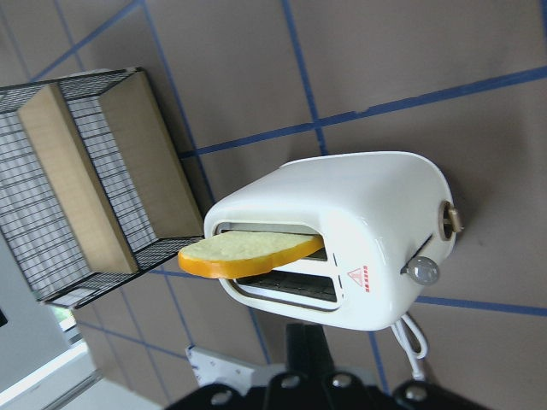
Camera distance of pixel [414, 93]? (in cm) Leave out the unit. 40.6
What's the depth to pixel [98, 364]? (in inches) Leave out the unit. 54.9
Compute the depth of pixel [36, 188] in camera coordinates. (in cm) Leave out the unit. 66.0
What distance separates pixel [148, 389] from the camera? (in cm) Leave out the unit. 118.5
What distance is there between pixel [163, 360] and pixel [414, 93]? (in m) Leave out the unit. 0.917
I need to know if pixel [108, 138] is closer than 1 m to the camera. Yes.
